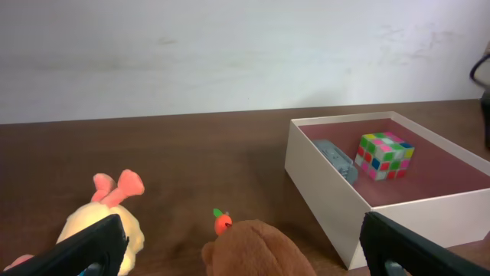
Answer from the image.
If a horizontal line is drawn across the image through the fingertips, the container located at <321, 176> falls above it.
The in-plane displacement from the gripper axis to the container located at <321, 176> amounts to 3.7 in right and 4.1 in down.
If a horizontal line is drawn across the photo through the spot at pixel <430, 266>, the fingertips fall above it.
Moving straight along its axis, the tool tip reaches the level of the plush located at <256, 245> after 2.5 in.
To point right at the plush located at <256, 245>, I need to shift 0.4 in right and 3.4 in down.
